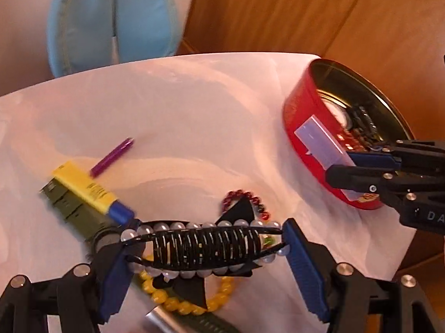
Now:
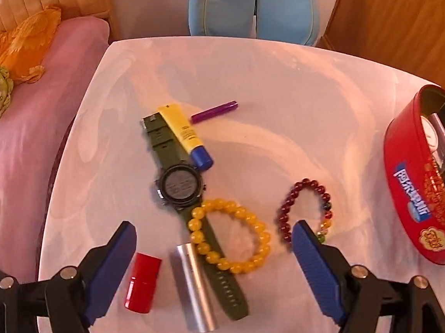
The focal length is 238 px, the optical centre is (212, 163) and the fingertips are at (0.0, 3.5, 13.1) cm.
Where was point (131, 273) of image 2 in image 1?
out of view
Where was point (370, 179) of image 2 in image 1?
[286, 164]
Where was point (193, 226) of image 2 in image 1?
[150, 288]
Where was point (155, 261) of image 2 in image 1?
out of view
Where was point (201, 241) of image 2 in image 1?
[166, 298]
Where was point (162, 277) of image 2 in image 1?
out of view
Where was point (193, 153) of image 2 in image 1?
[111, 211]
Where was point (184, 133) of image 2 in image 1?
[93, 192]
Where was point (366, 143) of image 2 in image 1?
[269, 133]
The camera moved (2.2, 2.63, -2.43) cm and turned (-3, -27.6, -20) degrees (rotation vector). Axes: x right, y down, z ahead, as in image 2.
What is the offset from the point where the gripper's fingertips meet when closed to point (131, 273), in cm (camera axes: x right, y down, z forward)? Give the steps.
In image 1: out of view, so can't triangulate
Estimated depth ≈ 18.4 cm
Right of the camera ≈ -7.1 cm
Down from the camera ≈ 9.6 cm
From the fingertips = (right, down, depth) − fingertips = (-7.1, 9.6, 18.4) − (0.0, 3.5, 13.1) = (-7.1, 6.1, 5.3) cm
Between the fingers? no
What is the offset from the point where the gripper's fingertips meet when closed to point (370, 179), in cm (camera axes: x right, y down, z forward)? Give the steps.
In image 1: (286, 164)
Lens distortion: too large to triangulate
Estimated depth ≈ 25.1 cm
Right of the camera ≈ 19.8 cm
Down from the camera ≈ 2.0 cm
From the fingertips = (right, down, depth) − fingertips = (19.8, 2.0, 25.1) − (0.0, 3.5, 13.1) = (19.8, -1.5, 12.0) cm
Between the fingers? no
